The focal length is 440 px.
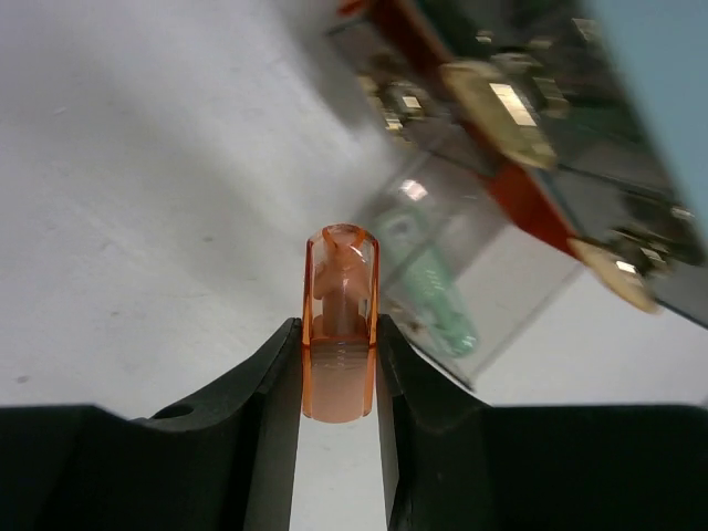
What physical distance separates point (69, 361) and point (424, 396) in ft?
0.73

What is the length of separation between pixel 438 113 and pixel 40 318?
21.5 centimetres

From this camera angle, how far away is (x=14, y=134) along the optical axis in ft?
0.60

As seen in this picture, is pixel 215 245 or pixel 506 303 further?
pixel 506 303

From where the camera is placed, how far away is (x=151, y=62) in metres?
0.18

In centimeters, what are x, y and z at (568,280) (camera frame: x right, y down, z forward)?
(14.8, 0.8, 30.4)

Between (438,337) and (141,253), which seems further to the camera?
(438,337)

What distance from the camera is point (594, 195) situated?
0.483 feet

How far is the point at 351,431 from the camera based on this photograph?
30.7cm

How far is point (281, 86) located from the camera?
202 mm

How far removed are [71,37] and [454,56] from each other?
15.2 centimetres

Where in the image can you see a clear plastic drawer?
(492,282)

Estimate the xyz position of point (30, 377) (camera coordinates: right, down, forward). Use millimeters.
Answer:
(-172, 57, 228)

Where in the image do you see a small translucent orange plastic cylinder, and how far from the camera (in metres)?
[339, 282], 0.139 metres

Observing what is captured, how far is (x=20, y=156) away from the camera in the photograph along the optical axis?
18.6 cm

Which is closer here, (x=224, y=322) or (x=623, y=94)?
(x=623, y=94)

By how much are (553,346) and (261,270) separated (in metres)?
0.23

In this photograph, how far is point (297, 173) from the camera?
0.22 meters

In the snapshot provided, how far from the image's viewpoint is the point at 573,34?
3.71 inches
